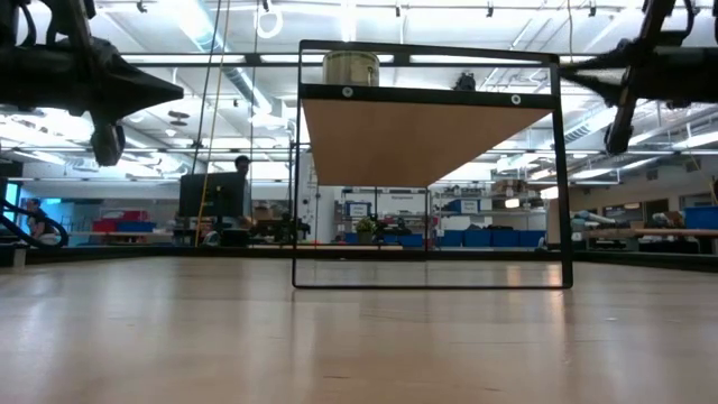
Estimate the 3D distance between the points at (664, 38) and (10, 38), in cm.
71.6
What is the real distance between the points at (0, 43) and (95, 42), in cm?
8.2
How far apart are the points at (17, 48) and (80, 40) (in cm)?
6.1
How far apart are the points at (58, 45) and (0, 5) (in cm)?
5.5
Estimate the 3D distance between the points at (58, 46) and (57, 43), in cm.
0.6
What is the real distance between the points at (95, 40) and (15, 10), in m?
0.068
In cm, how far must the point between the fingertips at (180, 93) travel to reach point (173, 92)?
1.0
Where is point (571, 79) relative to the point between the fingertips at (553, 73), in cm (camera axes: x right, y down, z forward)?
1.2, 1.3, -1.7
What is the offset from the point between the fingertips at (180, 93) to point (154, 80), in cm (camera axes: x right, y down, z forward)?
-2.1, -1.1, -1.4
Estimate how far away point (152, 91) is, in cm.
39.5
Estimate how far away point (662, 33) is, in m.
0.426
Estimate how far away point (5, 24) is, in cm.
36.1
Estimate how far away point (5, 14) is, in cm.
36.2
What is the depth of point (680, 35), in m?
0.427
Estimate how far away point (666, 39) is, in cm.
42.3
